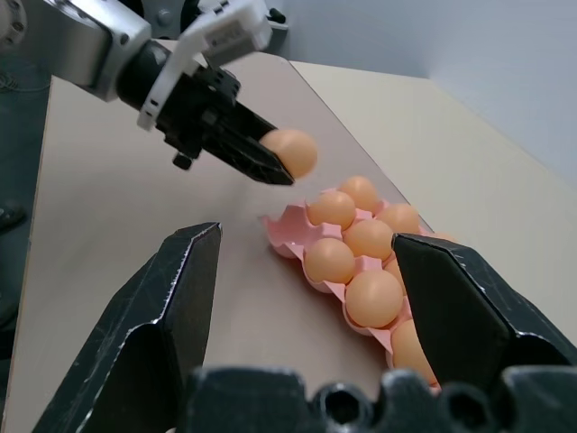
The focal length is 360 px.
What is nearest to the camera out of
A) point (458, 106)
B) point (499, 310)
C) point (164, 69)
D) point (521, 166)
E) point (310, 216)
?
point (499, 310)

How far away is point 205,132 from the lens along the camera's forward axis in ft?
0.828

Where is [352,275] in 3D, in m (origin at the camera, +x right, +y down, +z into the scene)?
(0.052, 0.046, 0.273)

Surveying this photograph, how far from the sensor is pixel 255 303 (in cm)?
27.6

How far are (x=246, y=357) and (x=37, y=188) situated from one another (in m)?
0.229

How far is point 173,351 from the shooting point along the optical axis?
0.061 meters

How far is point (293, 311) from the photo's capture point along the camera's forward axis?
0.279 meters

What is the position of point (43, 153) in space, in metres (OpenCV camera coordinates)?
(-0.229, -0.059, 0.335)

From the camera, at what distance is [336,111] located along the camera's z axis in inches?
23.03

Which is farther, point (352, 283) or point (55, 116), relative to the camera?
point (55, 116)

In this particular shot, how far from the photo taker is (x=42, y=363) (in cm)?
20.6

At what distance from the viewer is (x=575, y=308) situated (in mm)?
355

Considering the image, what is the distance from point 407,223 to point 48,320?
0.291m

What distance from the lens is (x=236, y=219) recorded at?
0.338 metres

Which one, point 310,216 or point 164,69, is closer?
point 164,69

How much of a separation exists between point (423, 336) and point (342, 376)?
18.0 centimetres

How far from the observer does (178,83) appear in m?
0.237

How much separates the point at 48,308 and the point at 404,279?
0.233 m

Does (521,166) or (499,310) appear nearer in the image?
(499,310)

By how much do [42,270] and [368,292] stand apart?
0.750 ft

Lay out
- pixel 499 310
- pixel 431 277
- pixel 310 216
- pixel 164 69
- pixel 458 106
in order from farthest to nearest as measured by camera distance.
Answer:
pixel 458 106, pixel 310 216, pixel 164 69, pixel 431 277, pixel 499 310

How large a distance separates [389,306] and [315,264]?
0.196 feet

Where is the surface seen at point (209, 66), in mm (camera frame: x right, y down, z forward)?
(-51, -103, 245)
